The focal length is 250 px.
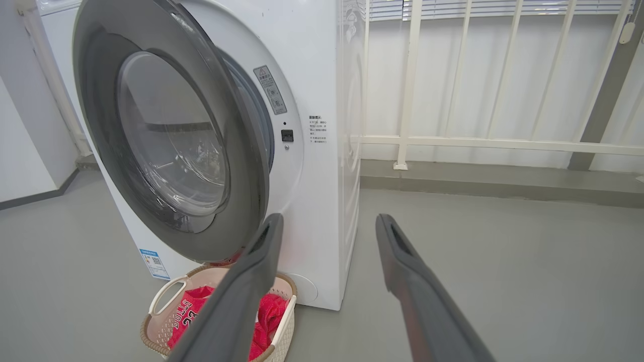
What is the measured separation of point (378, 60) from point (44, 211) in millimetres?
2061

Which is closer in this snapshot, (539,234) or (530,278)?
(530,278)

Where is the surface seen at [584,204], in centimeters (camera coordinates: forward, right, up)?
(112.8, 127.1, -1.4)

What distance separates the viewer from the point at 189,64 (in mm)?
322

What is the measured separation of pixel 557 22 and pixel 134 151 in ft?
5.735

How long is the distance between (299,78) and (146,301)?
2.603ft

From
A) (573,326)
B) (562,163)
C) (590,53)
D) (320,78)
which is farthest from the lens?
(562,163)

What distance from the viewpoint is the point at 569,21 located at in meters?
0.934

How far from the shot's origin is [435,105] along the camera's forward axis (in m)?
1.340

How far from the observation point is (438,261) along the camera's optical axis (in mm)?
851

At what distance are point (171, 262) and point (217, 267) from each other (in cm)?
18.8

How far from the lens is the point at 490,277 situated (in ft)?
2.544

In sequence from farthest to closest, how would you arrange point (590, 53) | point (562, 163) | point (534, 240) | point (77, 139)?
point (77, 139)
point (562, 163)
point (590, 53)
point (534, 240)

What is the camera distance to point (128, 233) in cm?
109.5

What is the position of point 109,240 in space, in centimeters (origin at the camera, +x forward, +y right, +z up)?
(105.4, -92.8, -16.9)

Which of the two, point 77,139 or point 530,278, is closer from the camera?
point 530,278

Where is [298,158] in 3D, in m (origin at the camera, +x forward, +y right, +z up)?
(0.494, -0.047, 0.087)

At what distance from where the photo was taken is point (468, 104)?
4.241 ft

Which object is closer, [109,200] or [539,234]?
[539,234]

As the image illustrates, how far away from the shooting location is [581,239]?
2.980 feet

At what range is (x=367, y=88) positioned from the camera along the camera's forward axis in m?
1.347

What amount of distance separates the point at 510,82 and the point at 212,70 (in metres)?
1.486

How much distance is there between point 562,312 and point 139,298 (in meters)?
1.241
